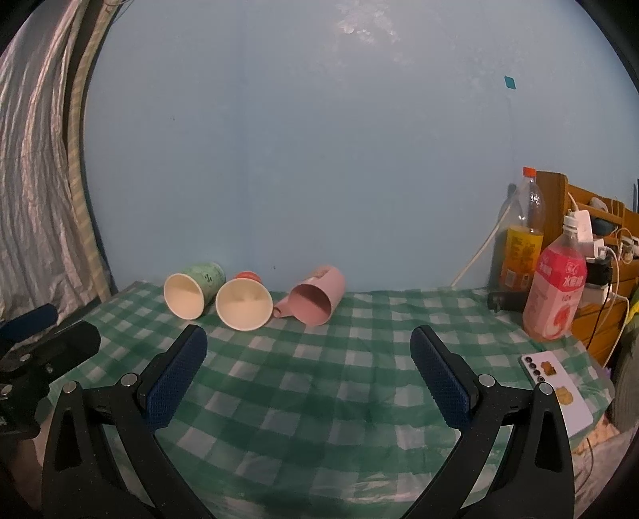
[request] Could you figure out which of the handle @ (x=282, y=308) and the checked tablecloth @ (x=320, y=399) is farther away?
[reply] the handle
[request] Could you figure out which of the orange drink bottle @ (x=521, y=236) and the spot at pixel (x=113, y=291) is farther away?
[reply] the spot at pixel (x=113, y=291)
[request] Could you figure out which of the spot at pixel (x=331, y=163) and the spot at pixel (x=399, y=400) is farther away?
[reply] the spot at pixel (x=331, y=163)
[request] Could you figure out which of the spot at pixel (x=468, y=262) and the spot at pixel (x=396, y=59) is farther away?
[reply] the spot at pixel (x=468, y=262)
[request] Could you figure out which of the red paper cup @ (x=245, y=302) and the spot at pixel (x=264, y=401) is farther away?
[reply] the red paper cup @ (x=245, y=302)
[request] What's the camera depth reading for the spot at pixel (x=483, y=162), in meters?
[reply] 0.375 metres
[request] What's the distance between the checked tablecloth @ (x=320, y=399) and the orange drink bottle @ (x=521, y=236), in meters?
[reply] 0.450 metres
